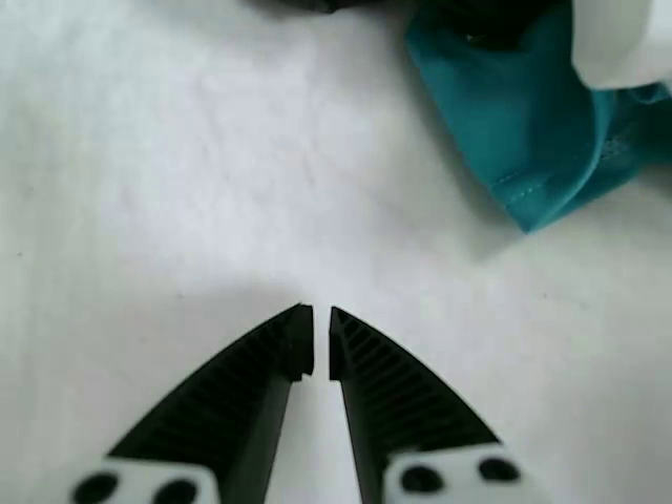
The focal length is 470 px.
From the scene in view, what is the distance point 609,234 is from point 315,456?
0.354 feet

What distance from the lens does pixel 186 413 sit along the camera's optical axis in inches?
3.56

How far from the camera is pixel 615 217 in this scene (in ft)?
0.469

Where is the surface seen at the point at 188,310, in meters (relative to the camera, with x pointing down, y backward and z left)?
(0.018, -0.142, 0.044)

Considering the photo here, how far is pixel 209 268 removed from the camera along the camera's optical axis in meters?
0.144

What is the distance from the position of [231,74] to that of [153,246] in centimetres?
6.1

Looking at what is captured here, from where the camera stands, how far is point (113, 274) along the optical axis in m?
0.145

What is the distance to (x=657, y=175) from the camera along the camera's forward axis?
0.474ft

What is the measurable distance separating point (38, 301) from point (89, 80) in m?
0.072

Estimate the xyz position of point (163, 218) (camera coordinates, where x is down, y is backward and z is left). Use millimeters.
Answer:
(-10, -147, 53)

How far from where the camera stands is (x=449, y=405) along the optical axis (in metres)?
0.093

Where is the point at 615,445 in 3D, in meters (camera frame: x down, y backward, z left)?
(0.054, -0.133, -0.078)

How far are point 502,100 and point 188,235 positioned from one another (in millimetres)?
102

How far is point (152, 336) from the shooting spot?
0.142 metres

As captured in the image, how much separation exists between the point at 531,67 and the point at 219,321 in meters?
0.117

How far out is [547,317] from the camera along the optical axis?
13.9cm

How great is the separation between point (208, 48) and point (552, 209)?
0.118m

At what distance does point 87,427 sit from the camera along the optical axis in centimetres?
13.8
